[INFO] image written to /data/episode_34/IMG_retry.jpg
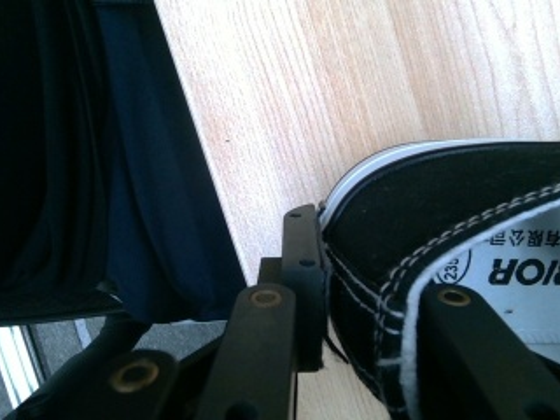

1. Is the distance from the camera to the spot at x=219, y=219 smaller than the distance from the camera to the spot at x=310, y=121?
no
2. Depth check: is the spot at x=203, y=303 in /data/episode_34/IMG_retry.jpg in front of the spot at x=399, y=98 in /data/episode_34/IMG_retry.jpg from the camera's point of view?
no
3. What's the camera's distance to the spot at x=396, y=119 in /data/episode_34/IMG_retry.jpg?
136 mm
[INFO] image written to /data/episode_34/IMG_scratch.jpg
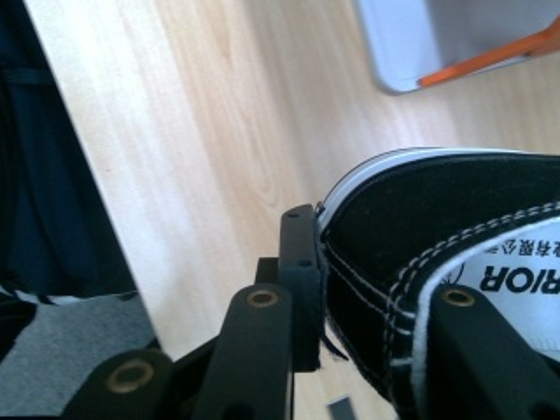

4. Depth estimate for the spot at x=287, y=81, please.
298 mm
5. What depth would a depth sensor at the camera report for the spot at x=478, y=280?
122 mm
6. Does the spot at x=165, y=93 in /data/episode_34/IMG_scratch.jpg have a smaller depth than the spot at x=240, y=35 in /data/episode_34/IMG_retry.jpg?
no
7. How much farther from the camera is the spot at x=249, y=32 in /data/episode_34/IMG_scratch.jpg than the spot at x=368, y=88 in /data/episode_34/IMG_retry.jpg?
155 mm
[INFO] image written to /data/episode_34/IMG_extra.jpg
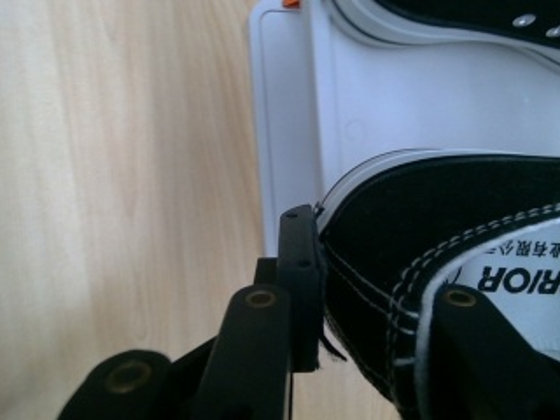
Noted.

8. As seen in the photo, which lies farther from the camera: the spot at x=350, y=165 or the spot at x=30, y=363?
the spot at x=30, y=363
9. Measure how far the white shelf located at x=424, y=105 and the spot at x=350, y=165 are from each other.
52 mm
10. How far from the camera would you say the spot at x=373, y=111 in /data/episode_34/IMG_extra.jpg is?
182 mm
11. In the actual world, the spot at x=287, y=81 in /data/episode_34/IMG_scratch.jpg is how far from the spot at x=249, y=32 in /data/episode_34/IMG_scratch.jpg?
46 mm
